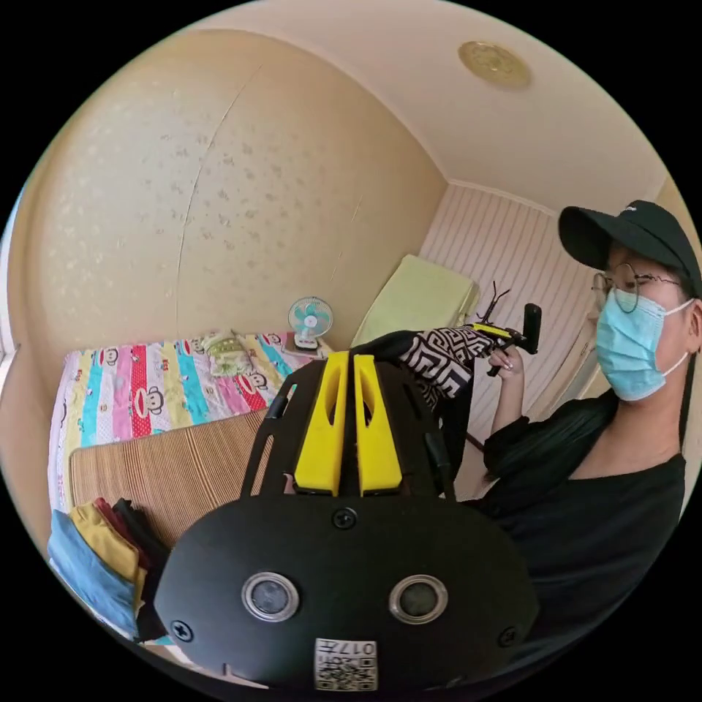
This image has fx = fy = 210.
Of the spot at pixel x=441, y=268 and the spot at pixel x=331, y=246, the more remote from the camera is the spot at pixel x=441, y=268.
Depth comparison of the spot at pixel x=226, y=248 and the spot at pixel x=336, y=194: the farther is the spot at pixel x=336, y=194.
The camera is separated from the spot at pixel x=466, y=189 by 1.8 m.
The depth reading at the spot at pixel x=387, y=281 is 2.4 m.
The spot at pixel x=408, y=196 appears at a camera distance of 1.8 m.
